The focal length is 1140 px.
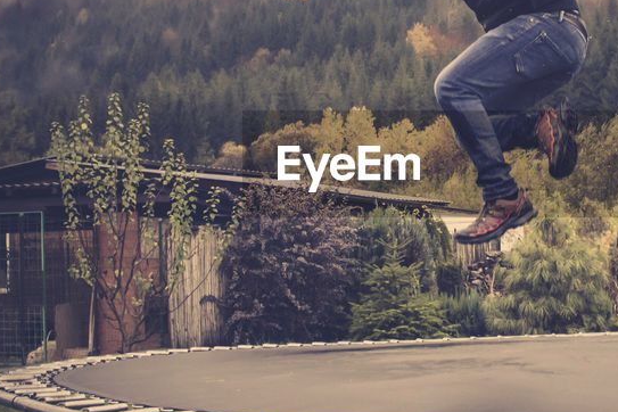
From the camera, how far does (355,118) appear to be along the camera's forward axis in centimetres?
1971

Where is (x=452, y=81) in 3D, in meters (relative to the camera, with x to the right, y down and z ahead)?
(0.39, -0.34, 3.09)

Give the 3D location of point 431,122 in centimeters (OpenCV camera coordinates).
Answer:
(197, -134, 1814)

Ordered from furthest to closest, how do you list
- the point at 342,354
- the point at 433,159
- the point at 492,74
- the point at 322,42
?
the point at 322,42 → the point at 433,159 → the point at 342,354 → the point at 492,74

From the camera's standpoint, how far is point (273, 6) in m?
26.2

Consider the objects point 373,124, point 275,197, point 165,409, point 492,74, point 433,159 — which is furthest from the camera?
point 373,124

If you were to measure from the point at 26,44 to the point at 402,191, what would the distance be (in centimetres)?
1558

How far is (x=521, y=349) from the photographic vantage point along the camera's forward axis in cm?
419

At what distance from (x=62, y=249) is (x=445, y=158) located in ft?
22.8

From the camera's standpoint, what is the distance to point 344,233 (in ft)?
30.1

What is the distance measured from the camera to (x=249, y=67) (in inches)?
984

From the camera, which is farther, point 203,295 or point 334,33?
point 334,33

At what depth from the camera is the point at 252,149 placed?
22761 millimetres

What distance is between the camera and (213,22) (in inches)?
1055

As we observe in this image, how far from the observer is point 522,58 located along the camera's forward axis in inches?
124

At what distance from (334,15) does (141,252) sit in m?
14.3

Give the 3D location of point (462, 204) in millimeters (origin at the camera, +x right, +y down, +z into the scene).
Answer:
(1891, -20, 13920)

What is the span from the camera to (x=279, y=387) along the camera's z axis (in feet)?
10.0

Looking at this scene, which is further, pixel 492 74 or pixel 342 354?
pixel 342 354

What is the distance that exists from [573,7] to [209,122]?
2111 centimetres

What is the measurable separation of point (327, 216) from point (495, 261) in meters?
2.53

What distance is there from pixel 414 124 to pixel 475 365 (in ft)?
50.7

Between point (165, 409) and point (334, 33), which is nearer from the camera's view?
point (165, 409)
